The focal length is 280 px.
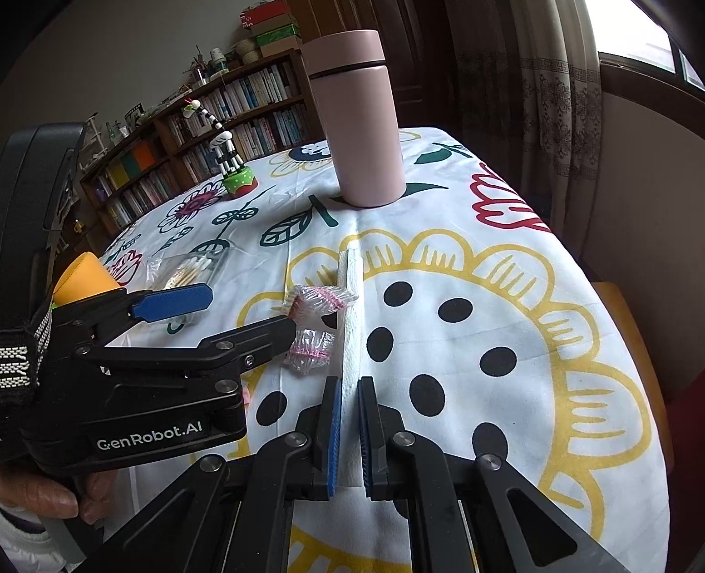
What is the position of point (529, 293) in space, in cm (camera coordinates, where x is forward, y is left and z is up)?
(14.1, -10.4, -0.2)

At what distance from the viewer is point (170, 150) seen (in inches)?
45.99

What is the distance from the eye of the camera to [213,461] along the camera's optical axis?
6.0cm

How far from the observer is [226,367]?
90 mm

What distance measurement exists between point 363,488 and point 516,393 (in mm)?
79

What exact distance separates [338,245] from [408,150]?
0.221 meters

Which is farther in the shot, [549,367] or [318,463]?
[549,367]

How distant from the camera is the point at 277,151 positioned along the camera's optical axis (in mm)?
1325

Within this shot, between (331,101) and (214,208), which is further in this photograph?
(214,208)

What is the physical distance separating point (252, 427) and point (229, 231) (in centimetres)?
21.9

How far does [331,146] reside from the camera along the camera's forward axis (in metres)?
0.225

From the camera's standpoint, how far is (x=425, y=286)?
0.163 metres

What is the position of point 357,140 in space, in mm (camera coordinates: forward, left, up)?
(204, -4, 119)

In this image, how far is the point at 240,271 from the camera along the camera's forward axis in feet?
0.719

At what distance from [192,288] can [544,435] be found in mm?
218

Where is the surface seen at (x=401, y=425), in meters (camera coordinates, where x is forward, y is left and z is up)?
(0.085, -0.017, -0.047)

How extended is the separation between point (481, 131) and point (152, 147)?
1.789m

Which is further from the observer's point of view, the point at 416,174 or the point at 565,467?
the point at 416,174

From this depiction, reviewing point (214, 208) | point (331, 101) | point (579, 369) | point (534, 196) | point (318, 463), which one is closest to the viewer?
point (318, 463)

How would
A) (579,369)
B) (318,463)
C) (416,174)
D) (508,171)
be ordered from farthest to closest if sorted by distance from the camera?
(508,171) > (416,174) > (579,369) > (318,463)

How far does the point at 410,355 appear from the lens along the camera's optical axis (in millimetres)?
132

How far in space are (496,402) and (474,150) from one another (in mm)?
1483

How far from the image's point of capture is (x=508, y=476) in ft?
0.171
